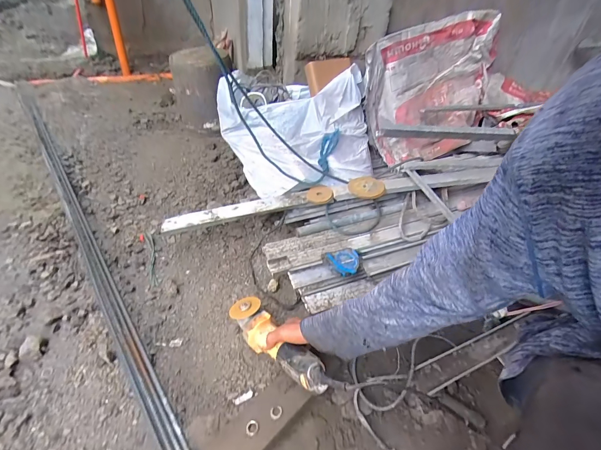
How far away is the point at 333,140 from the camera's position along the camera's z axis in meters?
0.88

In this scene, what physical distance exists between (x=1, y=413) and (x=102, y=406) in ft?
0.57

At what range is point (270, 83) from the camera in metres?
0.89

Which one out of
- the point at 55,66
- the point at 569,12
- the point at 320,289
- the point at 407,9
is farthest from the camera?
the point at 55,66

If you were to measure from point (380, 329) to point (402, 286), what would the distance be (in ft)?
0.28

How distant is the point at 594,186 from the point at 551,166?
2.9 cm

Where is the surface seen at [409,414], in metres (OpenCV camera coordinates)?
(0.212, 0.367, 0.596)

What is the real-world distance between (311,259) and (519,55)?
3.637 feet

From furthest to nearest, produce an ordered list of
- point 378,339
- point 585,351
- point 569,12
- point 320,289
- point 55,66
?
point 55,66 → point 569,12 → point 320,289 → point 378,339 → point 585,351

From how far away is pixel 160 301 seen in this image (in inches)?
30.46

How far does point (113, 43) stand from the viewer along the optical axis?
73.53 inches

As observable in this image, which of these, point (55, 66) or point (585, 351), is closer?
point (585, 351)

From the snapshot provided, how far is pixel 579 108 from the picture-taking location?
204 millimetres

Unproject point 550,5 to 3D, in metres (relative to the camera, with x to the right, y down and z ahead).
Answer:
(0.845, -0.742, 1.038)

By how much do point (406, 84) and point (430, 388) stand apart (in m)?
0.89

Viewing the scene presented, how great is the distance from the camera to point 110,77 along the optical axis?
5.915ft

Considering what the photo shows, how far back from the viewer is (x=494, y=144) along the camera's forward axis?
1070 millimetres

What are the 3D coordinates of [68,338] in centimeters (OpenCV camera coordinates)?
(-51.9, 25.4, 68.6)

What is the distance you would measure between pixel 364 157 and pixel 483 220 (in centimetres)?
68.0

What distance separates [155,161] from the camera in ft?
3.92

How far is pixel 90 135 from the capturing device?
132.2 centimetres

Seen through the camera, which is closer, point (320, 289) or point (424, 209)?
point (320, 289)
